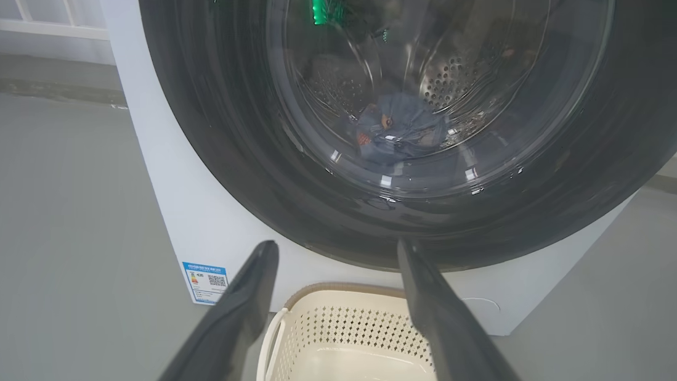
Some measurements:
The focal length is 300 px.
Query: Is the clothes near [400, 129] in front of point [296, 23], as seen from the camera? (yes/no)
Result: no
